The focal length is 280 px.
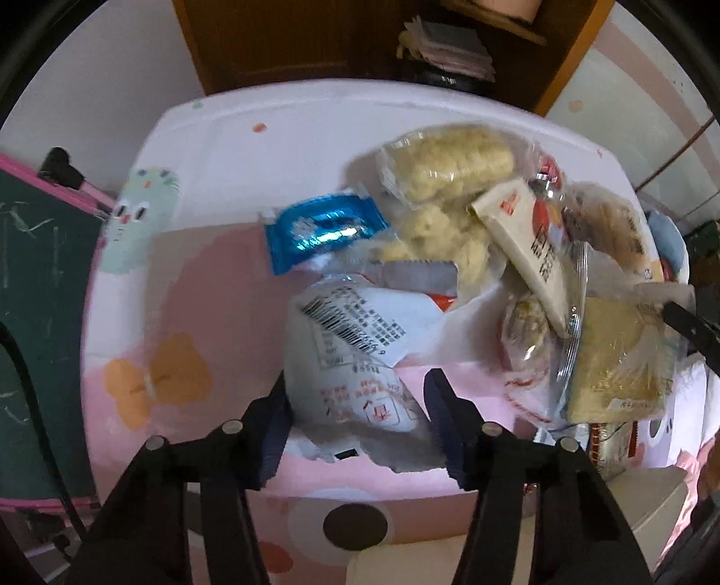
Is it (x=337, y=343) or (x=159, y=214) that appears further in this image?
(x=159, y=214)

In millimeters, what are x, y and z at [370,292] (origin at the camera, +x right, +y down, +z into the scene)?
(4, -4, 96)

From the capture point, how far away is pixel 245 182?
0.187 m

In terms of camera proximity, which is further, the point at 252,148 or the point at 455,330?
the point at 252,148

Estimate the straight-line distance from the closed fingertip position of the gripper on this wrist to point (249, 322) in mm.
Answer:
79

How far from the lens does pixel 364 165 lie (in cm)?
19.3

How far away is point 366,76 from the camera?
0.940 m

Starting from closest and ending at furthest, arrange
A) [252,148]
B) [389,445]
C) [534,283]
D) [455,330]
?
[389,445], [534,283], [455,330], [252,148]

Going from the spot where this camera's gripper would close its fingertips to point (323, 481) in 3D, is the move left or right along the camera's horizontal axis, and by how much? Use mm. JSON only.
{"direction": "left", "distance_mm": 21}

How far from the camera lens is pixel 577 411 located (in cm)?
13.9

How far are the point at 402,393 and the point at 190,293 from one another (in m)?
0.156

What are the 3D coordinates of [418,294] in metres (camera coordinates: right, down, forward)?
(0.022, -0.004, 0.101)

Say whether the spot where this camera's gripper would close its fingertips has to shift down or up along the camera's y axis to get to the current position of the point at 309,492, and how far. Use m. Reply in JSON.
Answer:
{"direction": "down", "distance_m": 0.081}

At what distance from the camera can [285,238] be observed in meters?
0.158

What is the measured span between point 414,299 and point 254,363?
4.30 inches

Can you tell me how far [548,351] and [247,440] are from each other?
0.166 metres

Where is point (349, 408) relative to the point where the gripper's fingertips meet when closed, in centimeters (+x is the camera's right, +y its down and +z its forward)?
(-0.2, -0.1, -4.5)

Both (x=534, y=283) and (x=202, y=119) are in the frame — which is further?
(x=202, y=119)

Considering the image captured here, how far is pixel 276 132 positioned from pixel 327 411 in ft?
0.742

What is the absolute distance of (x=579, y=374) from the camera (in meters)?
0.143

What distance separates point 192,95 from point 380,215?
54.10 inches

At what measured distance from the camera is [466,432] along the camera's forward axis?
0.073 metres

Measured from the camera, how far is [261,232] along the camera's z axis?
0.583 ft

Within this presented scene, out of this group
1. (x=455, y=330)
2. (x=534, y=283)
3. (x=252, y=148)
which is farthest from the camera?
(x=252, y=148)

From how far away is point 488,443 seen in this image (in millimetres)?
68

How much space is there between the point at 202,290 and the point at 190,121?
20.3 cm

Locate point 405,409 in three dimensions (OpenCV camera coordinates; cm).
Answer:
(1.6, 3.6, 8.9)
